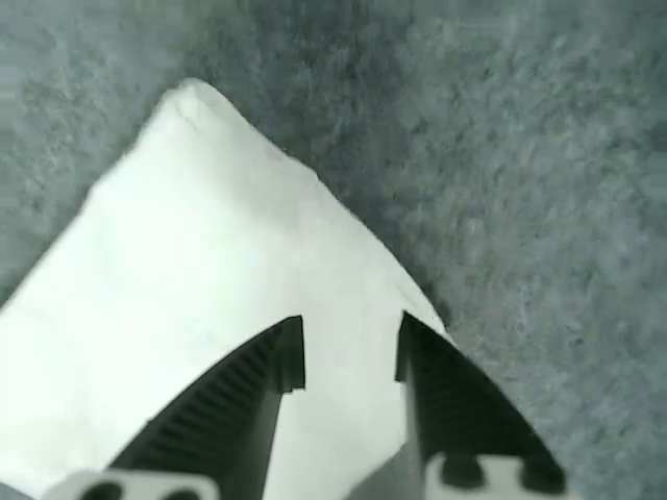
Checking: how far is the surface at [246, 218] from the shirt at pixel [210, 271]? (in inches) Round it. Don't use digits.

one inch

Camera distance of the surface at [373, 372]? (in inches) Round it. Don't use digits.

eight inches

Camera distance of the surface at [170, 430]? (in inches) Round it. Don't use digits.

three inches

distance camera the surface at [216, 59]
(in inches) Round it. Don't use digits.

seven inches

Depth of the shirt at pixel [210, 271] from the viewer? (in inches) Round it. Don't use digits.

eight inches

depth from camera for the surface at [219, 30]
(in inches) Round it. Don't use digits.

seven inches

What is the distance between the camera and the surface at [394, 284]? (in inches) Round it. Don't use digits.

eight inches

